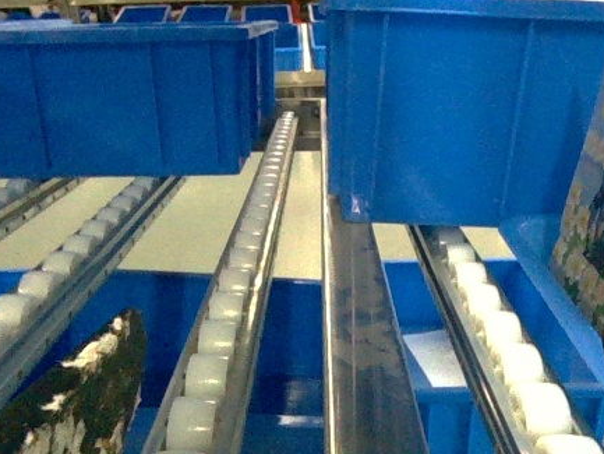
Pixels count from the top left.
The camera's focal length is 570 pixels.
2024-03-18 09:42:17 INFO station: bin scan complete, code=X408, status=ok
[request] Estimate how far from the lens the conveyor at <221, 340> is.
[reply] That's 34.6 centimetres.
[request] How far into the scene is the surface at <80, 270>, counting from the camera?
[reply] 46.7 centimetres, roughly.
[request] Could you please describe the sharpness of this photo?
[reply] Somewhat soft and grainy
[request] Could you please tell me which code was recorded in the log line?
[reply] The recorded code is X408.
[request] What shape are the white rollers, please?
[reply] Short, rounded cylinders
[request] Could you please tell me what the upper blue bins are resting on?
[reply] Metal rails with white rollers
